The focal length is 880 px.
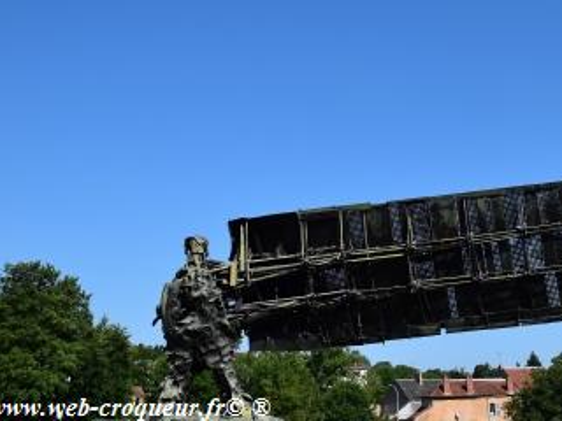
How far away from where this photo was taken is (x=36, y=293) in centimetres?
5505

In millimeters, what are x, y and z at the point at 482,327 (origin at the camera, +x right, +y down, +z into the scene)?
(4359, 2546, 18853)

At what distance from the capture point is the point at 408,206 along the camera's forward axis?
19008 millimetres

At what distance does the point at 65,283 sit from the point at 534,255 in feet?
162

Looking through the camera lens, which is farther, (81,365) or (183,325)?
(81,365)

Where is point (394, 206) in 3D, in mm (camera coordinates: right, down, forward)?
(2462, -95, 19108)

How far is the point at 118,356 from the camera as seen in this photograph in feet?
207

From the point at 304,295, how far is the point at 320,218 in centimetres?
175

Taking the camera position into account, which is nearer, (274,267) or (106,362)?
(274,267)

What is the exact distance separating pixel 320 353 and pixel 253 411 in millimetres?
62311

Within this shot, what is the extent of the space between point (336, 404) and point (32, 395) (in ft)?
107

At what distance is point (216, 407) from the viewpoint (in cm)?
1813

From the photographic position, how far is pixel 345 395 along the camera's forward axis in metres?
77.3

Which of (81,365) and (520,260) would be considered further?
(81,365)

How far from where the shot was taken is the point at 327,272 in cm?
1970

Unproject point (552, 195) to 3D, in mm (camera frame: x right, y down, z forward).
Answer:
(5716, -315, 18147)

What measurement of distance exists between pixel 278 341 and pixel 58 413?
3146cm

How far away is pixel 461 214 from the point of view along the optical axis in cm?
1865

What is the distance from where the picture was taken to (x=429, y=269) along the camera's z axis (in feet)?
62.4

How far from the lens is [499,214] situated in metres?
18.4

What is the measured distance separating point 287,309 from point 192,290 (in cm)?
246
